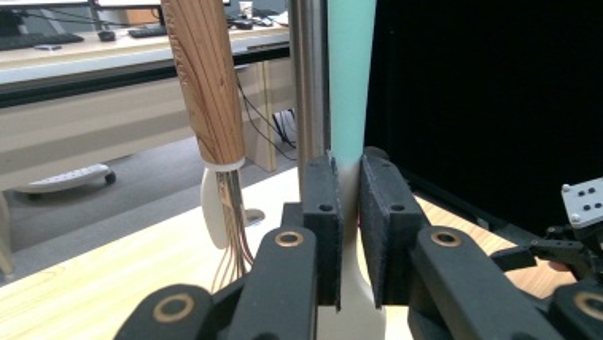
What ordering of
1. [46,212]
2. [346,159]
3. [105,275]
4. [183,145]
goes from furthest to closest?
[183,145] → [46,212] → [105,275] → [346,159]

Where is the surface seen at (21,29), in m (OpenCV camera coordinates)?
(-1.164, -0.587, 1.458)

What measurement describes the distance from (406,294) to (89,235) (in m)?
1.664

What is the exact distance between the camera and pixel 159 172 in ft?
6.232

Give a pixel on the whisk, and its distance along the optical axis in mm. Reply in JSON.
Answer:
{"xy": [206, 70], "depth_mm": 114}

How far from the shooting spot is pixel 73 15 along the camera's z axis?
5.742ft

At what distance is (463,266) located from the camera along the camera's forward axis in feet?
0.201

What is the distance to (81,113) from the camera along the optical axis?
49.32 inches

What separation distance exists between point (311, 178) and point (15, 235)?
1.860 meters

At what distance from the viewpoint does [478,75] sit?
881 mm

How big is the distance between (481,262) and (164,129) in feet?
5.022

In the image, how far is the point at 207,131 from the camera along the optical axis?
0.124 metres

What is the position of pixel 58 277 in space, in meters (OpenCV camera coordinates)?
(-0.322, 0.142, 0.466)

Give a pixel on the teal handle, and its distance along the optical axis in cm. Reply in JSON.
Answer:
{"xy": [352, 62], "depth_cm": 9.0}

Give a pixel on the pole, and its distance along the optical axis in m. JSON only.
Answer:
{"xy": [307, 70], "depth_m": 0.161}

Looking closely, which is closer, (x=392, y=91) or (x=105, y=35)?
(x=392, y=91)

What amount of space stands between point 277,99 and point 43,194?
1.253 meters

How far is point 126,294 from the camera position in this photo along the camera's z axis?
0.436 metres

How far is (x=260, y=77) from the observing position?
160.0 cm

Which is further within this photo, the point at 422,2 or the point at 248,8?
the point at 248,8
